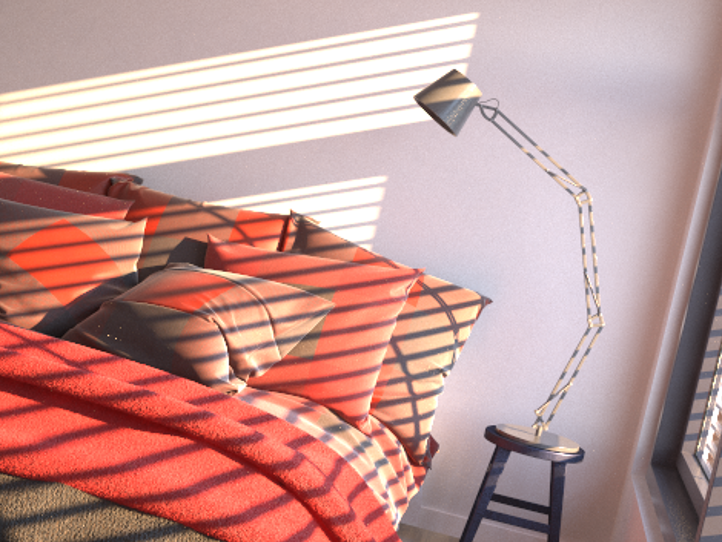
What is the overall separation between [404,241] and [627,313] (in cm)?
83

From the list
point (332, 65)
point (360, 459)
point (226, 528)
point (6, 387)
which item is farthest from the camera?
point (332, 65)

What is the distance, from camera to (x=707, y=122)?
188 inches

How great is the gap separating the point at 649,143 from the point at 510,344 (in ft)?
2.84

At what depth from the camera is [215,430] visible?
3.02 m

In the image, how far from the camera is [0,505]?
9.13ft

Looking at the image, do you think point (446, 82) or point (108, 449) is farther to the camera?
point (446, 82)

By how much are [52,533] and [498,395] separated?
7.97 ft

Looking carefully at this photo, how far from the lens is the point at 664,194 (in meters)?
4.81

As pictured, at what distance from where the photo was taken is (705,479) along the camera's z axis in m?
4.10

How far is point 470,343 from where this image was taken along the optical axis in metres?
4.94

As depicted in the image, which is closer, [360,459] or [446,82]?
[360,459]

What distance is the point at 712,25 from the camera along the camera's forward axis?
4763mm

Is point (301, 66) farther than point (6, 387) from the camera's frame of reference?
Yes

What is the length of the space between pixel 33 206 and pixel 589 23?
6.68 feet

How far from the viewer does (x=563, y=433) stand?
490 centimetres

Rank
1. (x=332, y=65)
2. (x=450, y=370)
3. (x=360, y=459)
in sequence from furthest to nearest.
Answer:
(x=332, y=65)
(x=450, y=370)
(x=360, y=459)

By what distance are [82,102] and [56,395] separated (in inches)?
86.1

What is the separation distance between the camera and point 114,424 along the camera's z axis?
3096 mm

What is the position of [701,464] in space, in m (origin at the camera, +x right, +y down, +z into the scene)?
(1.07, 0.61, 4.32)

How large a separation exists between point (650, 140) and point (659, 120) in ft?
0.25

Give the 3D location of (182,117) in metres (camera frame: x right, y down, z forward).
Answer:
(-0.67, -0.57, 5.06)

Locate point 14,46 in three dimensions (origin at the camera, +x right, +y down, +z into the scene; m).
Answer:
(-1.32, -0.85, 5.15)
